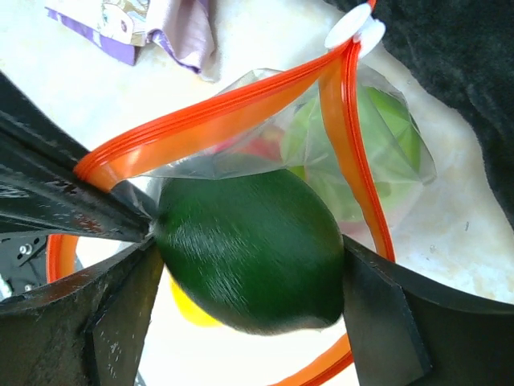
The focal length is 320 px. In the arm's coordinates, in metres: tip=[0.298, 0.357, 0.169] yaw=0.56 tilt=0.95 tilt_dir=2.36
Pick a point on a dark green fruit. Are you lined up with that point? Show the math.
Dark green fruit: pixel (249, 244)
Where the gripper would land, going straight down: (249, 238)
Offset right in the image ≈ 0.014 m
Offset up in the image ≈ 0.001 m
Image right, in the arm's axes = (cos(yaw), sin(yaw)) = (cos(0.56), sin(0.56)) = (0.847, 0.531)
Image up, in the arm's axes = (-sin(yaw), cos(yaw)) = (-0.531, 0.847)
Move = offset right × image right + offset up × image up = 0.014 × (0.847, 0.531) + 0.001 × (-0.531, 0.847) = (0.011, 0.008) m
Target = tip + move = (0.298, 0.357) + (0.011, 0.008) = (0.309, 0.365) m
Distance to move = √(0.011² + 0.008²) = 0.014 m
Lined up (within 0.02 m)? 0.014 < 0.02, so yes
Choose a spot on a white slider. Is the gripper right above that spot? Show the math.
White slider: pixel (353, 28)
Where the gripper would land, going straight down: (249, 238)
Offset right in the image ≈ 0.048 m
Offset up in the image ≈ 0.067 m
Image right, in the arm's axes = (cos(yaw), sin(yaw)) = (cos(0.56), sin(0.56)) = (0.847, 0.531)
Image up, in the arm's axes = (-sin(yaw), cos(yaw)) = (-0.531, 0.847)
Move = offset right × image right + offset up × image up = 0.048 × (0.847, 0.531) + 0.067 × (-0.531, 0.847) = (0.005, 0.082) m
Target = tip + move = (0.298, 0.357) + (0.005, 0.082) = (0.303, 0.439) m
Distance to move = √(0.005² + 0.082²) = 0.082 m
Lined up (within 0.02 m)? 0.082 ≥ 0.02, so no
